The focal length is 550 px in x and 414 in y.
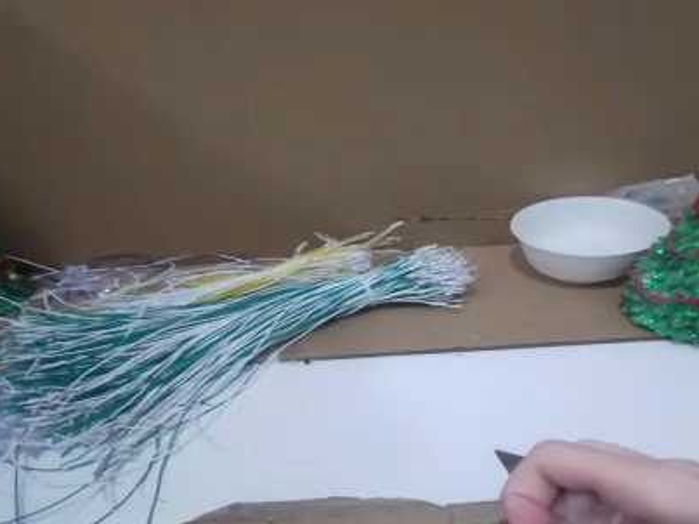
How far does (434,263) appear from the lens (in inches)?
16.53

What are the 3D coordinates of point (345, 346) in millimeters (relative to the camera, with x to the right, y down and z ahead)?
(-3, 79, 388)

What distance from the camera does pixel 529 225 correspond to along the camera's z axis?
434 mm

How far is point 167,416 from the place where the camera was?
34.8 cm

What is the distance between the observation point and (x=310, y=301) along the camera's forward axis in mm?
413

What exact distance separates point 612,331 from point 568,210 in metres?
0.137

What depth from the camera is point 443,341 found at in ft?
1.232

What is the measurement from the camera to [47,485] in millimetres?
311

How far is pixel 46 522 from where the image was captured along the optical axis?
28.3 cm

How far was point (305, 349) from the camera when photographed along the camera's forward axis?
39.6 centimetres

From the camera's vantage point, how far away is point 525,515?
137 millimetres

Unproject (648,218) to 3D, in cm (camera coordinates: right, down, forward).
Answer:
(23.0, -4.5, 42.3)

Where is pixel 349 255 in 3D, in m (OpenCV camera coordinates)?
(0.002, -0.005, 0.461)
